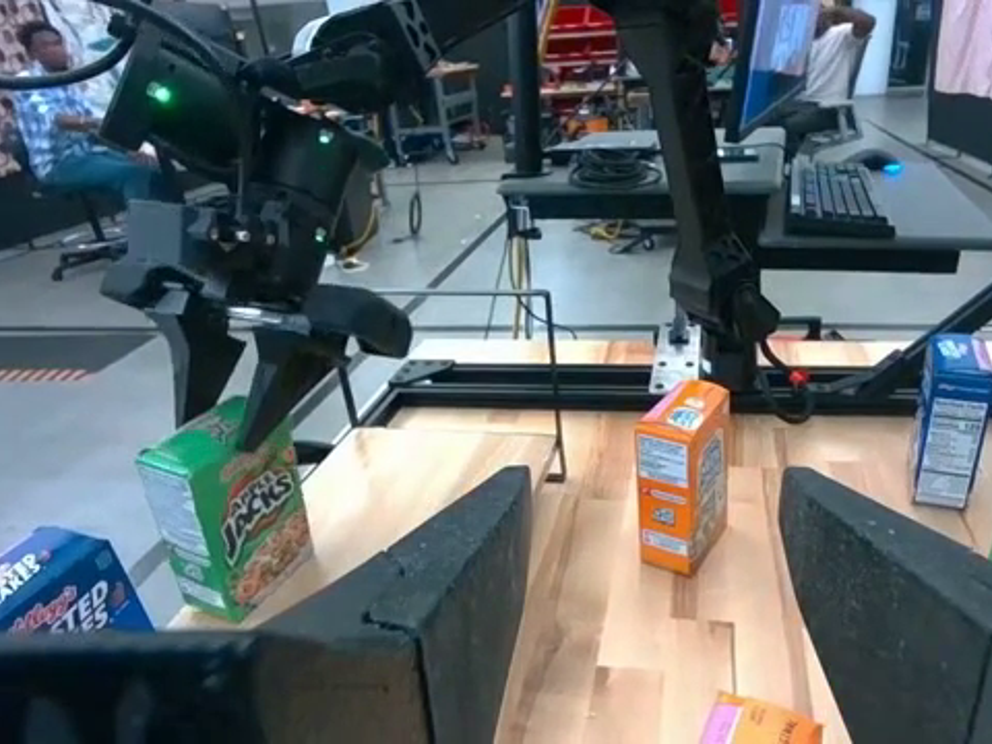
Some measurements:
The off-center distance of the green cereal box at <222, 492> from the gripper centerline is 9.3 inches to the left.
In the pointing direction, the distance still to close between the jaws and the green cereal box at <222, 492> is 10.0 inches.
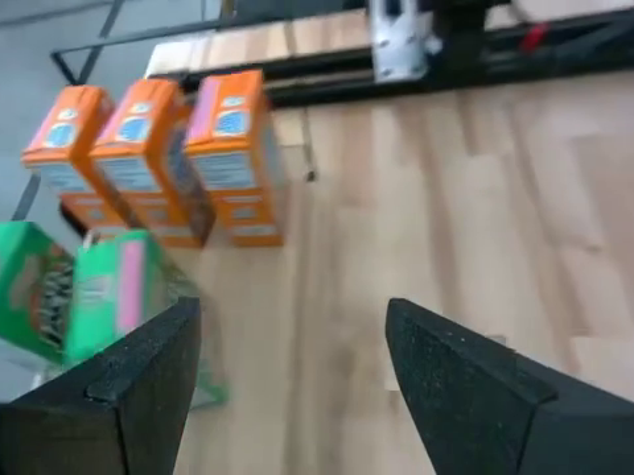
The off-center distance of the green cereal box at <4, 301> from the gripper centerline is 6.2 inches to the left.
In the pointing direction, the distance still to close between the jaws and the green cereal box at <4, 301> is 4.9 inches.
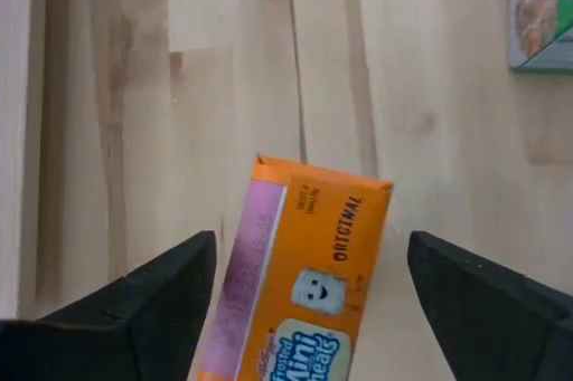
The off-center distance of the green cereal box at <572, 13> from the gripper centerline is 5.0 inches to the right.
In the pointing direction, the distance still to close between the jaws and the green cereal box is 3.6 inches.
